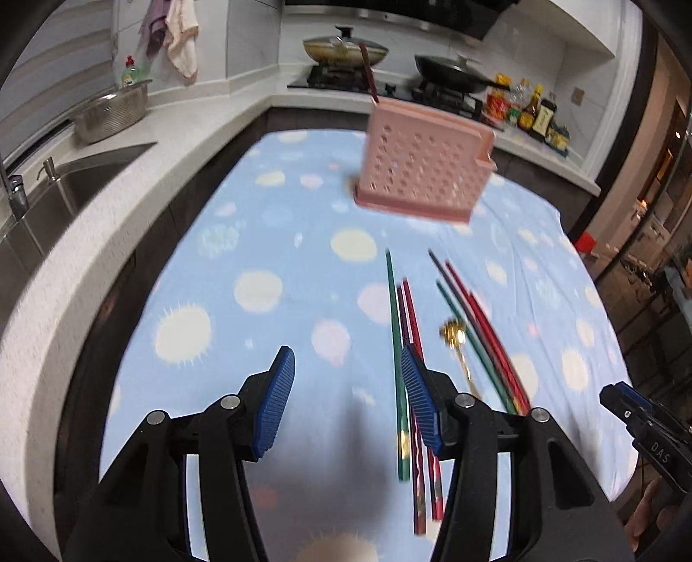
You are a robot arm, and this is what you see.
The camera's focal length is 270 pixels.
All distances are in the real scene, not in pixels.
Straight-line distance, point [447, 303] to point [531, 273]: 180 millimeters.
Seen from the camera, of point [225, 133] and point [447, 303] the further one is point [225, 133].
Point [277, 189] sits 356 millimeters from the camera.
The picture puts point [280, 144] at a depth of 466 millimeters.
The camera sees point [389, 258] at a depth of 300 millimeters.
